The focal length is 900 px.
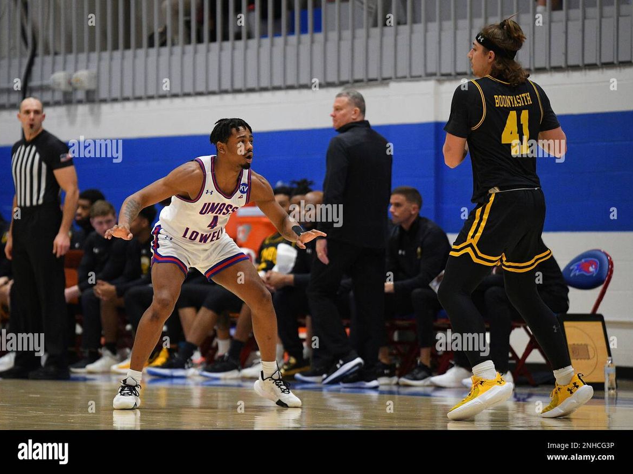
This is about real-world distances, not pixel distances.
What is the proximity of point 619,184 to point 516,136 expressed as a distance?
148 inches

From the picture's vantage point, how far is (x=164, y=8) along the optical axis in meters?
10.1

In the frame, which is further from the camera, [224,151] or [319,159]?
[319,159]

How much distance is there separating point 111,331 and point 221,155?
149 inches

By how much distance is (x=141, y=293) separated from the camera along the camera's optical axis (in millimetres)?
7855

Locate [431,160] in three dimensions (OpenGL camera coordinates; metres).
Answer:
(1.09, 0.72, -8.46)

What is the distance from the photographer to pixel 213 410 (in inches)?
193

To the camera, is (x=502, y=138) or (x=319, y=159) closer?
(x=502, y=138)

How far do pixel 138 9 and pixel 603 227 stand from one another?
5852 mm

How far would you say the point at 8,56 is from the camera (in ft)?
34.7

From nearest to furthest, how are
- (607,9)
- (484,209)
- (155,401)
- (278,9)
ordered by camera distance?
(484,209) → (155,401) → (607,9) → (278,9)

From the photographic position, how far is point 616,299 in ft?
25.6

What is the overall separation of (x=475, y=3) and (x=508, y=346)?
12.0ft

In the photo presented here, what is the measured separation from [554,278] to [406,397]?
161cm

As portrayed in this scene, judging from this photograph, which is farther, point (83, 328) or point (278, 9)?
point (278, 9)

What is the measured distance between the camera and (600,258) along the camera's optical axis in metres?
6.85

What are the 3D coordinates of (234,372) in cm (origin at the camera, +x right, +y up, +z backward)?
(-67, -111, -739)

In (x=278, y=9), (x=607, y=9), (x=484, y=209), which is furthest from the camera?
(x=278, y=9)

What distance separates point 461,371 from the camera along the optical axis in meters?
6.75

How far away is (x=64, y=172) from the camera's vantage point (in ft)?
23.3

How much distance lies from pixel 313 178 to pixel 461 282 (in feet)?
15.8

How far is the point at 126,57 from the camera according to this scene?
10061mm

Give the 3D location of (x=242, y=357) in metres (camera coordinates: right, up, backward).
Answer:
(-0.63, -1.03, -7.69)
